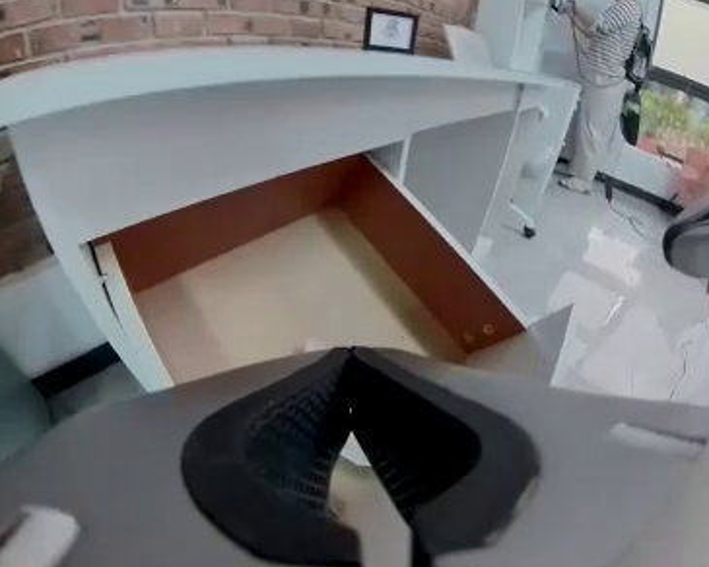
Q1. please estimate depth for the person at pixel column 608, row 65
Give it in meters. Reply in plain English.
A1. Measured from the camera, the person at pixel column 608, row 65 is 1.483 meters away.

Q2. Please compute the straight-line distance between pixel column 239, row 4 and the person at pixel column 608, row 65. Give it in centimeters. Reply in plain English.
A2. The straight-line distance between pixel column 239, row 4 and the person at pixel column 608, row 65 is 277.2 centimeters.

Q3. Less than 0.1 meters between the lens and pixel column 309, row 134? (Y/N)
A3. N

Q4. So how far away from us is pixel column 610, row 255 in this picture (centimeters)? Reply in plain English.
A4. The estimated depth of pixel column 610, row 255 from the camera is 139.1 centimeters.

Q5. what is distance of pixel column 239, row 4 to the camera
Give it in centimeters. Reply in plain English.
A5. In camera coordinates, pixel column 239, row 4 has a depth of 45.6 centimeters.

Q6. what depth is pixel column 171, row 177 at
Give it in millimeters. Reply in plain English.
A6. The distance between the lens and pixel column 171, row 177 is 139 millimeters.

